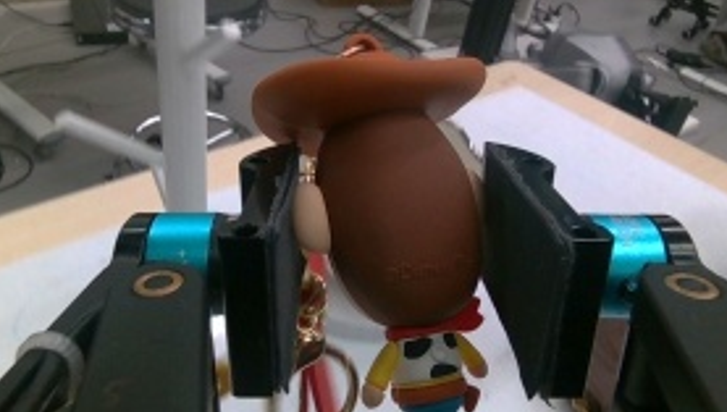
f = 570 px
### nearer the camera? the spot at x=321, y=40 or the spot at x=431, y=106
the spot at x=431, y=106

### nearer the camera? the spot at x=305, y=53 or the spot at x=339, y=9
the spot at x=305, y=53

### nearer the camera? the spot at x=515, y=40 or the spot at x=32, y=61
the spot at x=32, y=61

### Looking at this photo, what's the depth of the spot at x=6, y=129, in feet?
4.9 feet

### What's the as-the-crow-flies distance from the spot at x=515, y=40 to the spot at x=431, y=106, in feet?
8.5 feet

